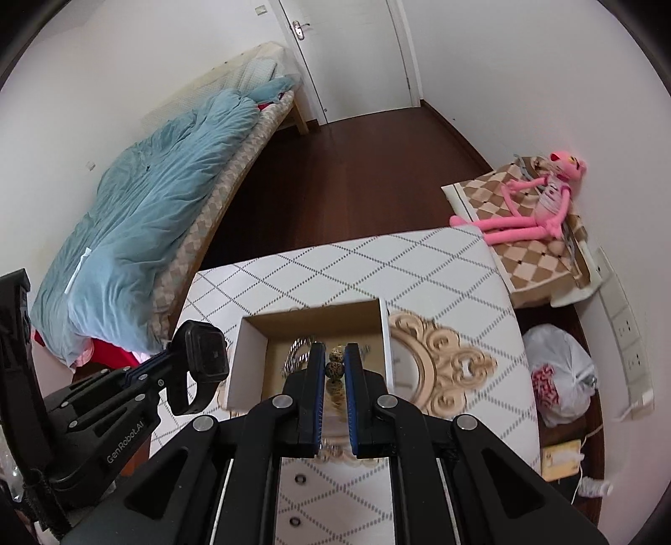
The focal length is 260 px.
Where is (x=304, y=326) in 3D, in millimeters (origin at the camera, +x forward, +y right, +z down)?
(326, -38, 53)

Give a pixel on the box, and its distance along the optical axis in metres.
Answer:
(385, 345), 0.240 metres

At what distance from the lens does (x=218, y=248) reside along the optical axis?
1.33 metres

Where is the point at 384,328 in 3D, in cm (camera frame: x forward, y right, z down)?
(25.1, 5.0, 4.4)

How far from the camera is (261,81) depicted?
1501mm

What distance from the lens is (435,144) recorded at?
4.536 ft

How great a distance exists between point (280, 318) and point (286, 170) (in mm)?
1589

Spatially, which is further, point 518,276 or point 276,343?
point 518,276

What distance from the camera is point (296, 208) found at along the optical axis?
132.7 cm

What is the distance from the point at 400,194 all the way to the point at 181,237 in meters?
0.97

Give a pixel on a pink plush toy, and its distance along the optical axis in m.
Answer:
[533, 210], 0.605 m

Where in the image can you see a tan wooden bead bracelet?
[336, 369]

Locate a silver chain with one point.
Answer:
(296, 350)

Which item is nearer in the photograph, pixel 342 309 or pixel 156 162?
pixel 342 309

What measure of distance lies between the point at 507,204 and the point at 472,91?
0.75 meters

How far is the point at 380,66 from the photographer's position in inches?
60.49

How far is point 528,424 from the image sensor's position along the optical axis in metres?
0.20

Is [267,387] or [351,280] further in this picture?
[351,280]

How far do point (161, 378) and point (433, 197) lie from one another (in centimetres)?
122.2

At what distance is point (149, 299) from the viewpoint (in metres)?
0.49

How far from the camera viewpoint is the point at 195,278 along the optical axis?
50.5cm
